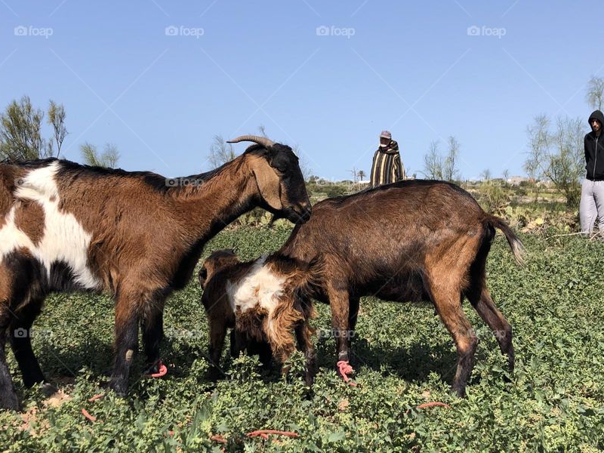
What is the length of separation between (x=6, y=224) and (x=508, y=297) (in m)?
6.13

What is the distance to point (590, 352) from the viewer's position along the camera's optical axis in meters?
5.81

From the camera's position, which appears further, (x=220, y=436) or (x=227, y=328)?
(x=227, y=328)

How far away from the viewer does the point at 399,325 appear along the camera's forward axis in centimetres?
753

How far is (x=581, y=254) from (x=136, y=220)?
910 centimetres

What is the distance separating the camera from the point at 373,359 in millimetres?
6397

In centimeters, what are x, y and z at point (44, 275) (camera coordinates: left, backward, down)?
(224, -547, 43)

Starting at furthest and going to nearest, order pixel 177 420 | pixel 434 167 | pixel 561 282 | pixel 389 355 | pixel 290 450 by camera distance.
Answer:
pixel 434 167, pixel 561 282, pixel 389 355, pixel 177 420, pixel 290 450

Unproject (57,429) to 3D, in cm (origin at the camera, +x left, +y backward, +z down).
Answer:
(157, -402, 130)

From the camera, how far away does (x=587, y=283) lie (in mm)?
9089

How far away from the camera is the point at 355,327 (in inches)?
293

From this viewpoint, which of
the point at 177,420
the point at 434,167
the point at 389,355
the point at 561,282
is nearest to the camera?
the point at 177,420

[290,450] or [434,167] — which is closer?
[290,450]

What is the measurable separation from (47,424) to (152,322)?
117cm

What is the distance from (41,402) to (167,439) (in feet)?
6.19

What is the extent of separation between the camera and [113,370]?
5179mm

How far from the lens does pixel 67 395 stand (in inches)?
221

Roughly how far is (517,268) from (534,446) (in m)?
7.14

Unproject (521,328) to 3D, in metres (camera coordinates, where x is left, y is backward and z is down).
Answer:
(-2.51, -7.00, 1.16)

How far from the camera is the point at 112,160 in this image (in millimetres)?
22589

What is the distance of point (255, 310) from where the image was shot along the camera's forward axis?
221 inches

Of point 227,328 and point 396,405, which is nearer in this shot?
point 396,405

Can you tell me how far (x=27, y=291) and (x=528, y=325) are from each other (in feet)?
17.4
